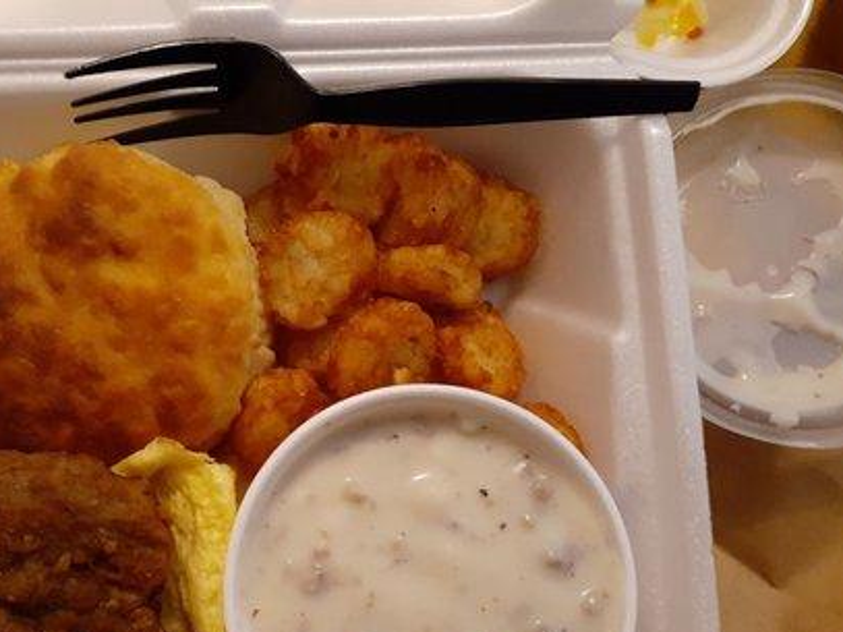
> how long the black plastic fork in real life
Around 16.7 centimetres.
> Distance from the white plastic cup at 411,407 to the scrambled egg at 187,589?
Around 7.7 centimetres.
